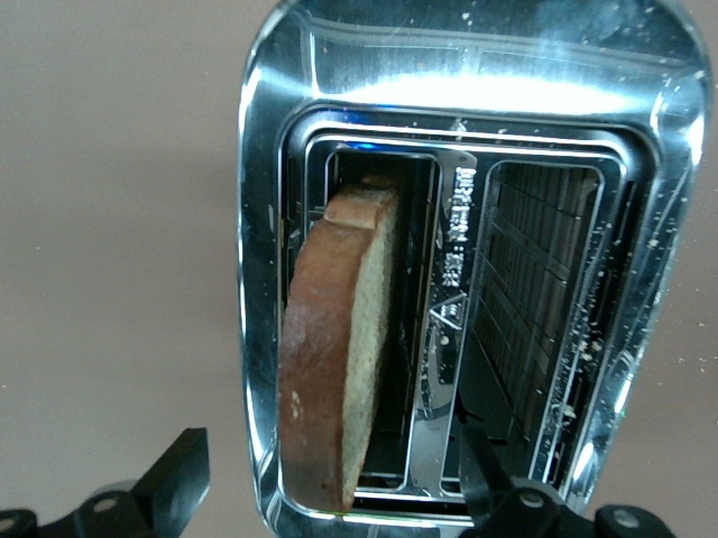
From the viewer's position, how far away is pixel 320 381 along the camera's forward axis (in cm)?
11.4

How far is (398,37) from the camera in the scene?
0.124 m

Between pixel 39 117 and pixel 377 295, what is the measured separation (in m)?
0.318

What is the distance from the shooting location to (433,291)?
0.153 metres

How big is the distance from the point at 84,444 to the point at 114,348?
120 millimetres

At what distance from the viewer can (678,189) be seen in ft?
0.449

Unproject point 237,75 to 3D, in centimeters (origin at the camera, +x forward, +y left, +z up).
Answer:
(29.9, 8.7, 13.7)

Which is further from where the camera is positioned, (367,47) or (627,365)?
(627,365)

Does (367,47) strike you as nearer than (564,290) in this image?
Yes

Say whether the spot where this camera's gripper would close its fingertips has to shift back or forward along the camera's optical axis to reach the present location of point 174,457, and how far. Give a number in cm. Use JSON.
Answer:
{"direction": "back", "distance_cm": 3.6}

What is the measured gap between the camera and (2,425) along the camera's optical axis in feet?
1.354

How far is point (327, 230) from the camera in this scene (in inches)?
5.01

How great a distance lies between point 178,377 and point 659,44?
394mm

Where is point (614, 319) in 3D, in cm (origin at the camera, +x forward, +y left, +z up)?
(15.3, -8.9, -1.6)

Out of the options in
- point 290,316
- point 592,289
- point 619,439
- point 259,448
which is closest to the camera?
point 290,316

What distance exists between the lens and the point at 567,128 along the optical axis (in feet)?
0.431

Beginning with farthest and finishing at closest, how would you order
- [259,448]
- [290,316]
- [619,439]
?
1. [619,439]
2. [259,448]
3. [290,316]

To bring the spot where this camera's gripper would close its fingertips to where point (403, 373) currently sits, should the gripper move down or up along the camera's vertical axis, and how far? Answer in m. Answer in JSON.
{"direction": "up", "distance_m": 0.021}

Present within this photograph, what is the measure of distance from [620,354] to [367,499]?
11.7cm

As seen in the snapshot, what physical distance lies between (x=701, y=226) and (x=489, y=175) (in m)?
0.287

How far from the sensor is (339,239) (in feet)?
0.407

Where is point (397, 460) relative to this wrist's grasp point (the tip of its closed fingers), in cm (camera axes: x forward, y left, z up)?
(1.7, -2.5, -1.6)

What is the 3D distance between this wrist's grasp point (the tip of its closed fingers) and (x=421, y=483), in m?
0.047

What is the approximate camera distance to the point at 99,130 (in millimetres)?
315

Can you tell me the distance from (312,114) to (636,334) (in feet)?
0.446

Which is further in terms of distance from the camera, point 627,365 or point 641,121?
point 627,365

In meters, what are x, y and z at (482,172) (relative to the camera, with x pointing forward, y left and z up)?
(0.138, -0.038, 0.032)
